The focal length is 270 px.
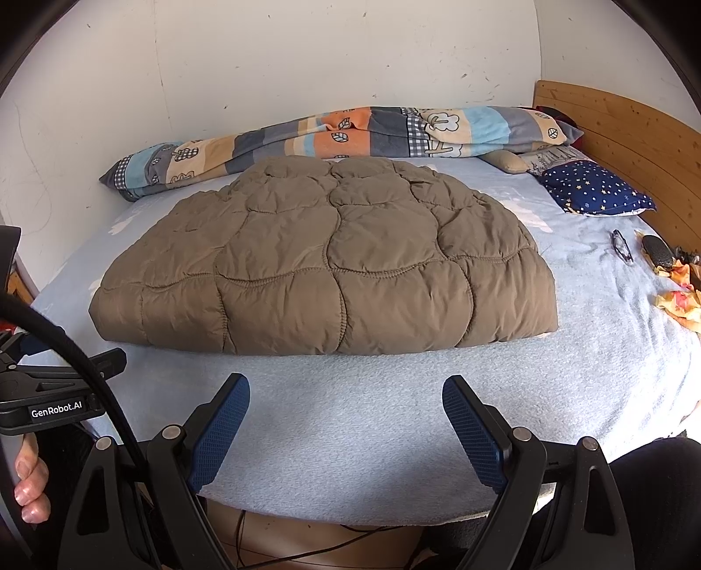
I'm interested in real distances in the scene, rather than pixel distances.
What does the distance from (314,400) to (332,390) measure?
0.017 metres

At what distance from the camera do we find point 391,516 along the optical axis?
14.9 cm

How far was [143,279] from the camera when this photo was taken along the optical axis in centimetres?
21.2

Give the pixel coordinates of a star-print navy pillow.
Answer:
(596, 188)

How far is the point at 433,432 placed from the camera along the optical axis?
180 mm

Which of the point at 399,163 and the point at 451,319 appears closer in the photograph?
the point at 451,319

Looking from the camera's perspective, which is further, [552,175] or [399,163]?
[552,175]

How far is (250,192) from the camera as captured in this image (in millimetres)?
288

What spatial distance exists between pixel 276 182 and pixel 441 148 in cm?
61.2

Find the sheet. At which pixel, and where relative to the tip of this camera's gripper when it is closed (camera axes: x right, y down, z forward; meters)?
(350, 421), offset (0.002, 0.056, 0.066)

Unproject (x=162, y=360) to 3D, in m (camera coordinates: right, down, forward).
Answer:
(-0.199, 0.064, 0.237)

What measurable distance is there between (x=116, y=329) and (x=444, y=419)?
330 mm

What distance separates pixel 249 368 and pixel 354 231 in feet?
0.501

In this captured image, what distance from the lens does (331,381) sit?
217mm

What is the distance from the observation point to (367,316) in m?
0.187

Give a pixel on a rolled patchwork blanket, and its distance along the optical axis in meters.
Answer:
(342,136), 0.688 meters

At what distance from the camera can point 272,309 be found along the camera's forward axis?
0.618 ft

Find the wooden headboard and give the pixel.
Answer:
[621,131]

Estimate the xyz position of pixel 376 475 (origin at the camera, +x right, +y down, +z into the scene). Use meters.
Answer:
(0.022, 0.127, 0.167)

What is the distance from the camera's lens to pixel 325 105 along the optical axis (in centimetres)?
95.1
